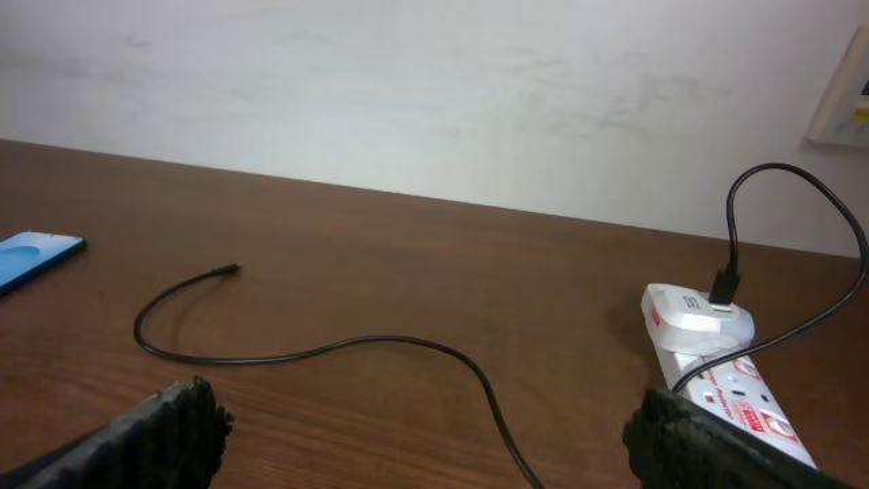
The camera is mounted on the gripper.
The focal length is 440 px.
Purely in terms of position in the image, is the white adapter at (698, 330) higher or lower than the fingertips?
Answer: Higher.
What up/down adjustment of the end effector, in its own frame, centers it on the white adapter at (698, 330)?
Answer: Down: 12.4 centimetres.
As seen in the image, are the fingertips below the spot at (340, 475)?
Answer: No.
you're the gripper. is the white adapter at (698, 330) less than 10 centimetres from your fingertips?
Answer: No.
